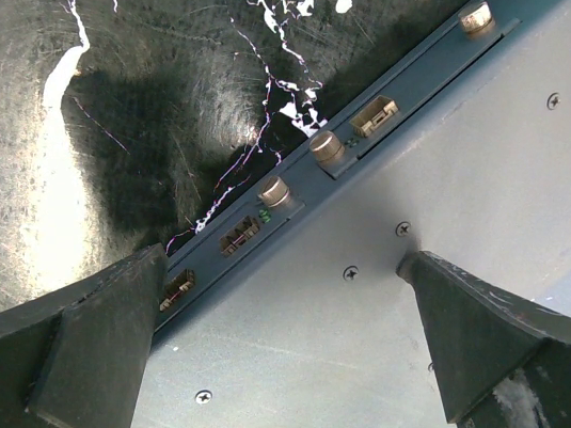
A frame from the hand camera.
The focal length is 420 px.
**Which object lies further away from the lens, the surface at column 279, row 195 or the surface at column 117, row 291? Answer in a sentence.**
Of the surface at column 279, row 195 and the surface at column 117, row 291, the more remote from the camera is the surface at column 279, row 195.

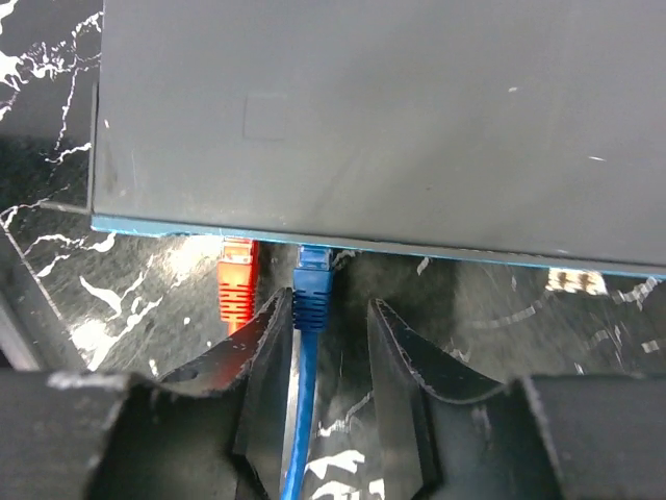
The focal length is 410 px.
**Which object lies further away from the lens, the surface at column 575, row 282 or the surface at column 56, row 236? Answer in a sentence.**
Of the surface at column 575, row 282 and the surface at column 56, row 236, the more remote from the camera is the surface at column 56, row 236.

